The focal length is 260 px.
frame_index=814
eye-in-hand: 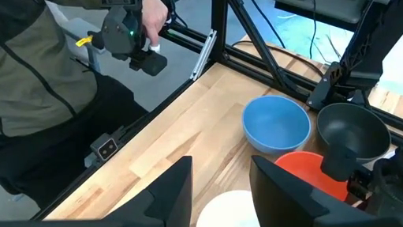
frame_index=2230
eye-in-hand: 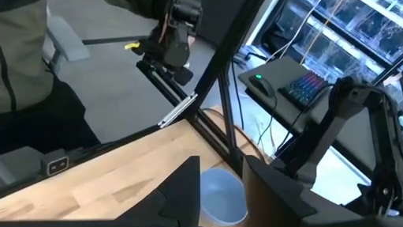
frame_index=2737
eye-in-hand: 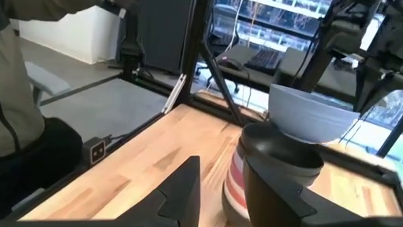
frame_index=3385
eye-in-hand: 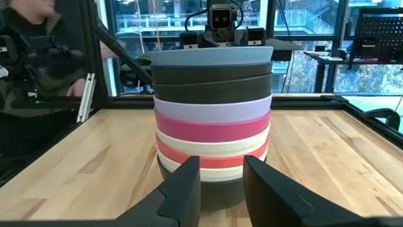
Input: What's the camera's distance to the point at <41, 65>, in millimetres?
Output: about 791 mm
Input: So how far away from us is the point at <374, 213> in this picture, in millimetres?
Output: about 338 mm
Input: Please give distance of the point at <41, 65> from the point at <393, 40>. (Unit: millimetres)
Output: about 2516 mm
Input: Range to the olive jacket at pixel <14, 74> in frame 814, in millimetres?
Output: about 716 mm
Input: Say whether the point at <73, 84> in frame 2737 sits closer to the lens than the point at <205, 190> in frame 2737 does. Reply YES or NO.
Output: NO
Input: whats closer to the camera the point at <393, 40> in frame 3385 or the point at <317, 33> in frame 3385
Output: the point at <393, 40> in frame 3385
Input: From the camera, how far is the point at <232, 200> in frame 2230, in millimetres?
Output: about 665 mm
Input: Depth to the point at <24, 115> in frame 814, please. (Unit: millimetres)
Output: about 785 mm
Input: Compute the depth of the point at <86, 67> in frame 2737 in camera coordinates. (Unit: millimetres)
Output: about 3191 mm
